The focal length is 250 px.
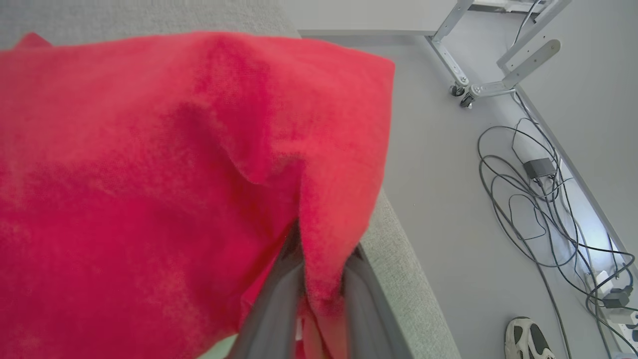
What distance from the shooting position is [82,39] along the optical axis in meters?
0.157

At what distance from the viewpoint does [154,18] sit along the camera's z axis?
187 millimetres
